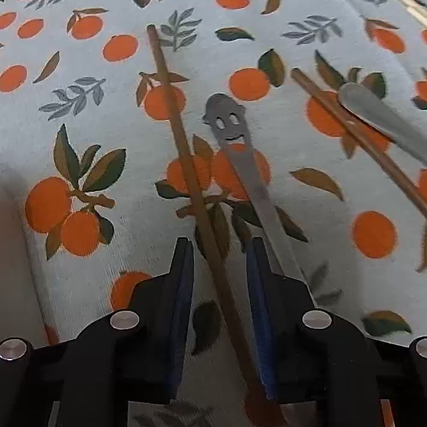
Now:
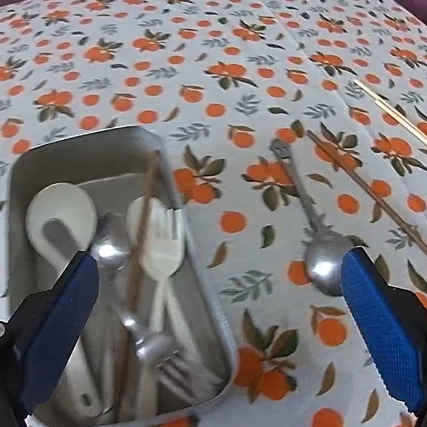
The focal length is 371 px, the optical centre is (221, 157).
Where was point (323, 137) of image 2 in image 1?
[323, 80]
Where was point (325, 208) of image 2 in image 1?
[327, 251]
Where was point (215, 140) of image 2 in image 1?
[112, 109]
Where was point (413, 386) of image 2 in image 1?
on the gripper
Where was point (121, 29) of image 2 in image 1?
out of view
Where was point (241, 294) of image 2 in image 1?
out of view
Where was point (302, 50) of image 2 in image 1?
out of view
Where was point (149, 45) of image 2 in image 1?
out of view
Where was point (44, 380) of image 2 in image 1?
on the gripper
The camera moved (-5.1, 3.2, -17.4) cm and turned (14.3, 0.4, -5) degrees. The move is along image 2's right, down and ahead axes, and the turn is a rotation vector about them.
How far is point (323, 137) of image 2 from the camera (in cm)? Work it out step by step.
Match in image 1: (323, 80)
Lens distortion: too large to triangulate
Depth ≈ 36.5 cm
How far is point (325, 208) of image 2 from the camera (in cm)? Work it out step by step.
Match in image 1: (327, 251)
Lens distortion: too large to triangulate
Depth ≈ 30.3 cm
